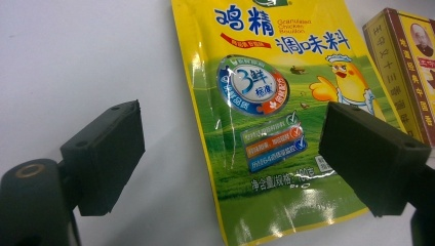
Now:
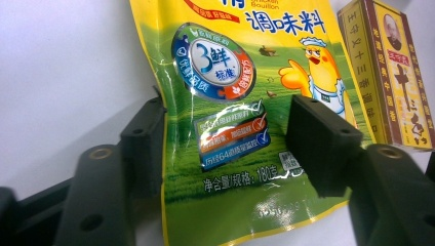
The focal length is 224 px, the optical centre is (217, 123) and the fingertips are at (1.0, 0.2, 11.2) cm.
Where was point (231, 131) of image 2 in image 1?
[271, 139]
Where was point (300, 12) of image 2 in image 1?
[324, 33]
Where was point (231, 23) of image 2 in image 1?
[264, 49]
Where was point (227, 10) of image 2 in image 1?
[259, 39]
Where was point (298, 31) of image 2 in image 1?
[323, 50]
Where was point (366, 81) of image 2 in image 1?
[397, 89]
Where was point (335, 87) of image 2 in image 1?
[364, 97]
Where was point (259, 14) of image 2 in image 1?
[287, 39]
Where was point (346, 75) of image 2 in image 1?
[374, 84]
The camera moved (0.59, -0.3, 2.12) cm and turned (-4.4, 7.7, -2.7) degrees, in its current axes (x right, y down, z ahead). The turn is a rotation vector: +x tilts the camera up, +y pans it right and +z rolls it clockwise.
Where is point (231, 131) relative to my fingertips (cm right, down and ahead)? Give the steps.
Match in image 1: (271, 139)
Lens distortion: small
With the camera's turn undone = (271, 139) rotated by (4.4, -7.7, 2.7) degrees = (239, 123)
Shift in x = 239 - 231 = 8 px, too small to triangulate
Depth by eye ≈ 9.5 cm
Right of the camera = (x - centre x) × depth / focal length = (231 - 217) × 9.5 / 224 = 0.6 cm
Down from the camera = (y - centre y) × depth / focal length = (131 - 123) × 9.5 / 224 = 0.3 cm
From the fingertips = (right, down, depth) - fingertips = (0.6, 0.3, 9.5) - (1.0, 0.2, 11.2) = (-0.4, 0.1, -1.7) cm
Between the fingers? yes
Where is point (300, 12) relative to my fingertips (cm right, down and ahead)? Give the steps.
Match in image 1: (324, 33)
Lens distortion: small
With the camera's turn undone = (324, 33) rotated by (4.4, -7.7, 2.7) degrees = (296, 22)
Shift in y = 22 - 12 = 10 px
Pixels from centre = 22 - 123 = -101 px
Depth = (focal length × move down - pixels from centre × move ahead) / shift = (224 × (-0.3) - (-101) × 2.12) / 10 = (-67.2 - (-214.12)) / 10 = 146.92 / 10 = 14.7 cm
Right of the camera = (x - centre x) × depth / focal length = (300 - 217) × 14.7 / 224 = 5.4 cm
Down from the camera = (y - centre y) × depth / focal length = (12 - 123) × 14.7 / 224 = -7.3 cm
From the fingertips = (right, down, depth) - fingertips = (5.4, -7.3, 14.7) - (1.0, 0.2, 11.2) = (4.4, -7.5, 3.5) cm
Between the fingers? no
